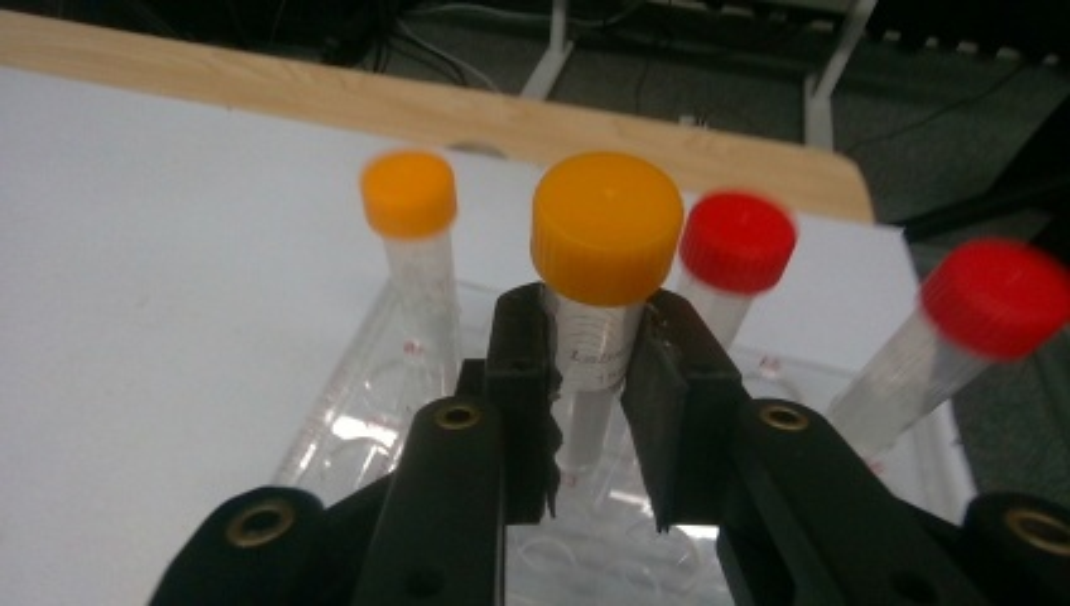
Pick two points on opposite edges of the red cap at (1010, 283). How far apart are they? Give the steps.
True size: about 2.3 cm
Edges: (958, 342), (1040, 252)
Apparent size = sqrt((1040 - 958)^2 + (342 - 252)^2) = 122 px
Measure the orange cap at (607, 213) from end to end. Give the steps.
True size: about 1.8 cm
Edges: (602, 305), (611, 153)
Apparent size = sqrt((611 - 602)^2 + (305 - 153)^2) = 152 px
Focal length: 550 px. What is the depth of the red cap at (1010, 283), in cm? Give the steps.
Distance from the camera = focal length * true size / apparent size = 550 * 2.3 / 122 = 10.4 cm
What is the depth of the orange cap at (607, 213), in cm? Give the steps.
Distance from the camera = focal length * true size / apparent size = 550 * 1.8 / 152 = 6.5 cm
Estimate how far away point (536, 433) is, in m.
0.075
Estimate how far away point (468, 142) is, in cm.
36.2
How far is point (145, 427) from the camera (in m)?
0.207
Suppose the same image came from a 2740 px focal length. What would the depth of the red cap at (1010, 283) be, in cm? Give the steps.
Distance from the camera = focal length * true size / apparent size = 2740 * 2.3 / 122 = 51.7 cm
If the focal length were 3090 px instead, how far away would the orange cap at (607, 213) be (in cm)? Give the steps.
Distance from the camera = focal length * true size / apparent size = 3090 * 1.8 / 152 = 36.6 cm
